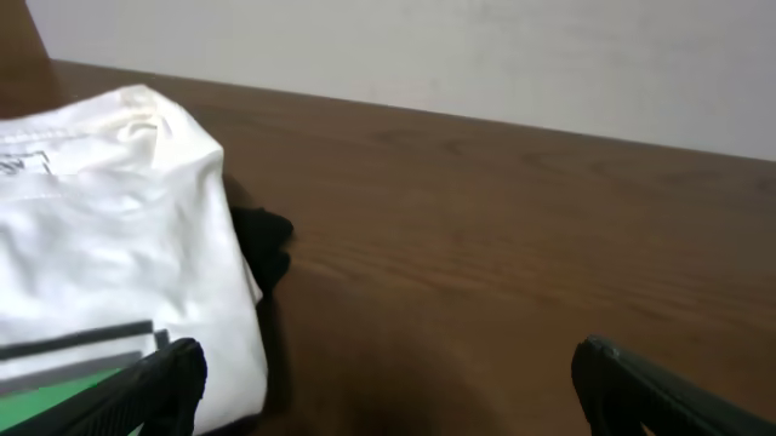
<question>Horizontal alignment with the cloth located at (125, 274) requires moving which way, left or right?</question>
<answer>Should be left.</answer>
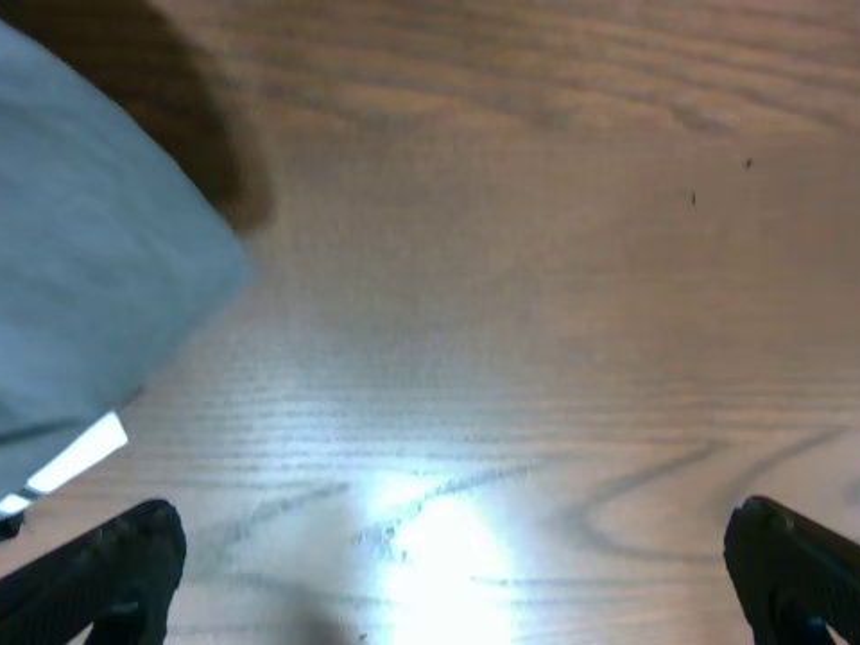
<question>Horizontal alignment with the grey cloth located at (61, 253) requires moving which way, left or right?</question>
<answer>Should be left.</answer>
